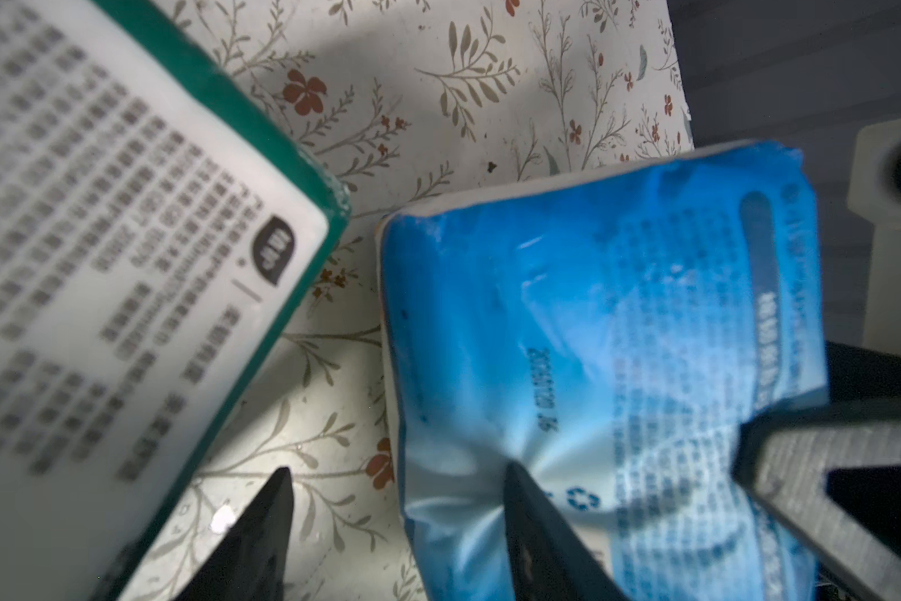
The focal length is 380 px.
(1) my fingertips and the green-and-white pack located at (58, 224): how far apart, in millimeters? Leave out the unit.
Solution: 85
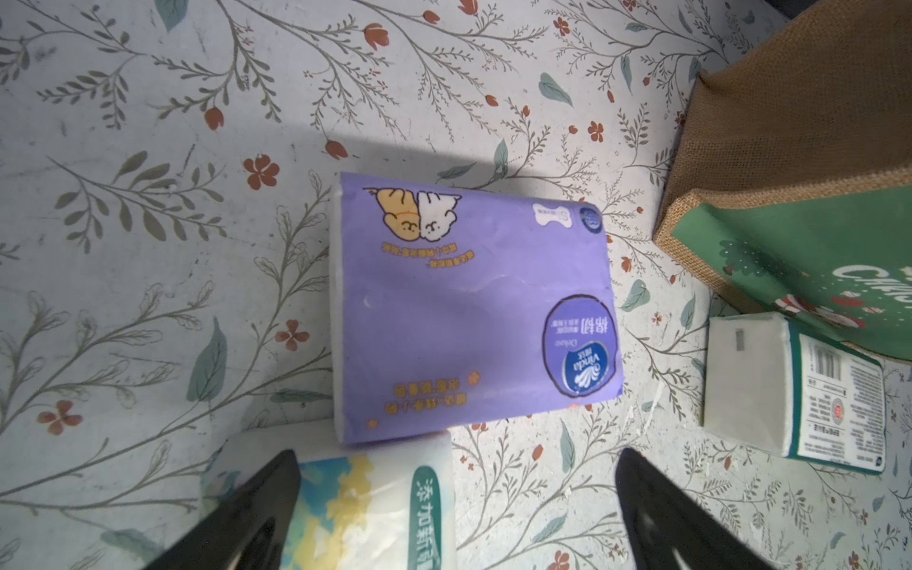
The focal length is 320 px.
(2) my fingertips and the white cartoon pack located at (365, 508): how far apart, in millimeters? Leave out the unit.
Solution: 42
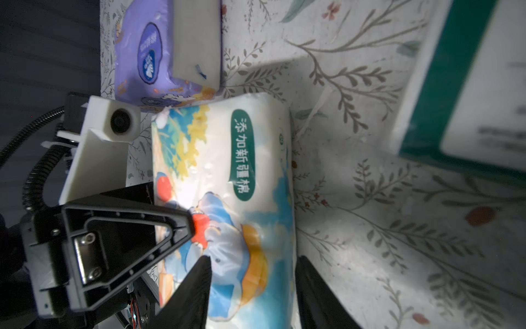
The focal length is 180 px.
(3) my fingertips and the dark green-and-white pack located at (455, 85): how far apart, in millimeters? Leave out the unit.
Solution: 100
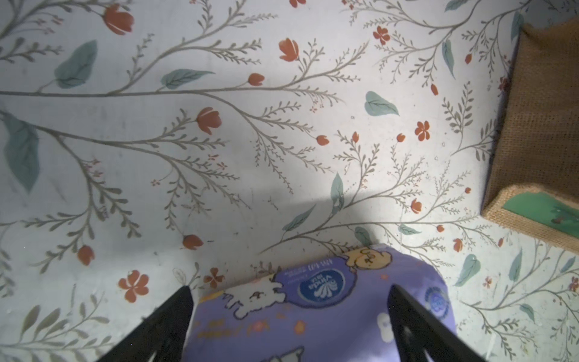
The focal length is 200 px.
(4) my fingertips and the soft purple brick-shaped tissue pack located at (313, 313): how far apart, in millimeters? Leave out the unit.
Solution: 14
